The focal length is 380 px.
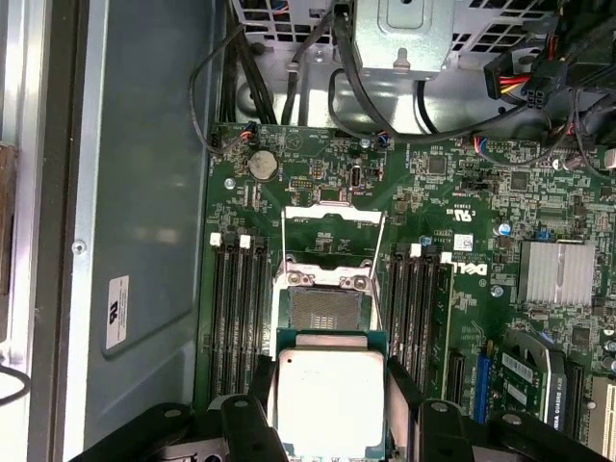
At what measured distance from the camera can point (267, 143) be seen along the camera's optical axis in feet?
0.905

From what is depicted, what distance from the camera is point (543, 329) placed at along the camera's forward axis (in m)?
0.271

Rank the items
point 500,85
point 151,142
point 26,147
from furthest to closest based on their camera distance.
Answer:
1. point 26,147
2. point 500,85
3. point 151,142

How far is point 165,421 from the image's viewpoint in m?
0.098

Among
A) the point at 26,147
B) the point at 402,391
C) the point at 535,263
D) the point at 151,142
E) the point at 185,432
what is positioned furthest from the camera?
the point at 26,147

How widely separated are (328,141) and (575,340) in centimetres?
22.7

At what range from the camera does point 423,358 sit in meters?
0.271

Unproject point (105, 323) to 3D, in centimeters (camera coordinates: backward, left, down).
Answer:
(-16.0, 8.5, 3.6)

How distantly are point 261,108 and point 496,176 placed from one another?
177 mm

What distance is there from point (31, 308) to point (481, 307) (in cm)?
35.6

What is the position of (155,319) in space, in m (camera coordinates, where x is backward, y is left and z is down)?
(-0.210, 0.083, 0.045)

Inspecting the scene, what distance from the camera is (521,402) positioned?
22.1 cm

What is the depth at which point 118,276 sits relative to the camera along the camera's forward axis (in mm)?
168

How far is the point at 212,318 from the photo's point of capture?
27.5 centimetres

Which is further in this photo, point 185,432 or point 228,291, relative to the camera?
point 228,291

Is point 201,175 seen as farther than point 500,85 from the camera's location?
Yes

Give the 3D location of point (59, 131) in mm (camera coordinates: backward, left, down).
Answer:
(-126, 82, -36)

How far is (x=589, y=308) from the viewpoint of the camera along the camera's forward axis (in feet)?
0.879

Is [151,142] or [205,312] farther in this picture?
[205,312]

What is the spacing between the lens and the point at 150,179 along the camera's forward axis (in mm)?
194

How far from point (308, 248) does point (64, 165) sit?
0.174m

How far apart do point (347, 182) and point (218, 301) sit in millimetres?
127

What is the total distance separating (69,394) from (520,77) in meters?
0.273
